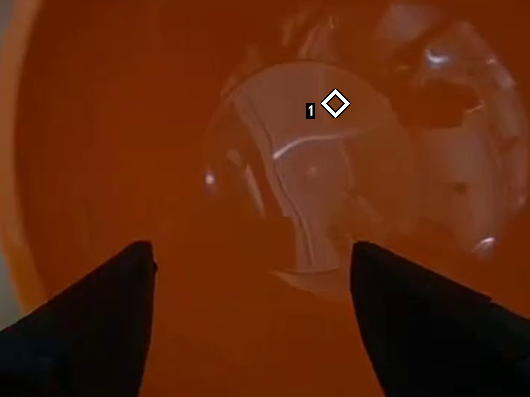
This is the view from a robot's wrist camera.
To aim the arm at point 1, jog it 3.9 cm right and 1.6 cm up.
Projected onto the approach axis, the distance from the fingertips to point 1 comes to 11.0 cm.
